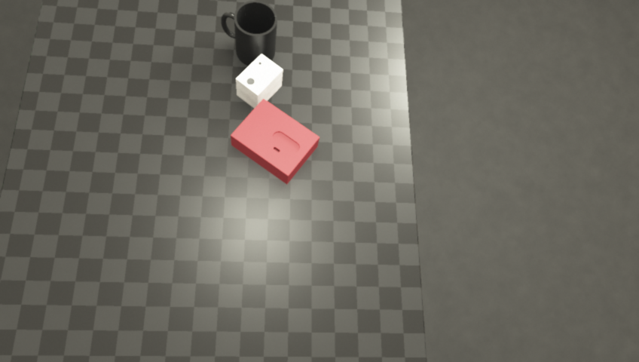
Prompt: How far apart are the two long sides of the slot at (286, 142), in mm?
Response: 23 mm

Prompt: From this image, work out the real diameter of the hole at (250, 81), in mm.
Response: 16 mm

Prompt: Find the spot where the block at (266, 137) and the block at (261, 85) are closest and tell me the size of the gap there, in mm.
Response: 6 mm

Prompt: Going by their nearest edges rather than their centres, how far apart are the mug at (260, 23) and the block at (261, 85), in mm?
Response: 9 mm

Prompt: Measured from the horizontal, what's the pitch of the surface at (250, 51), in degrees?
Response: 90 deg

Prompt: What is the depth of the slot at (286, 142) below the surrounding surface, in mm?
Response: 3 mm

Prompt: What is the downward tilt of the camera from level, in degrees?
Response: 67 deg

